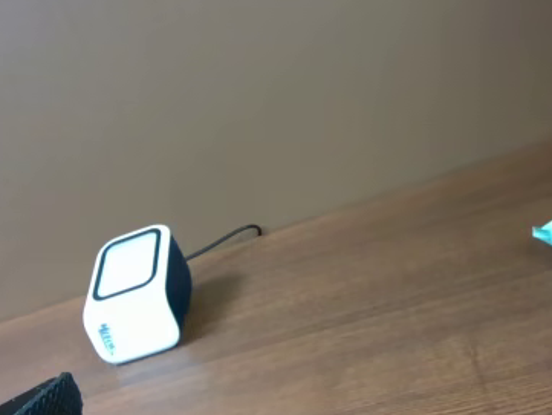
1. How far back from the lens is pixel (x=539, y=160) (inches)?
roughly 21.5 inches
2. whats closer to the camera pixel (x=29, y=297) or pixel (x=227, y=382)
pixel (x=227, y=382)
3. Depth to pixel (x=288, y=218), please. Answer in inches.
roughly 25.5 inches
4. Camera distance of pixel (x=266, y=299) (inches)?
roughly 19.9 inches
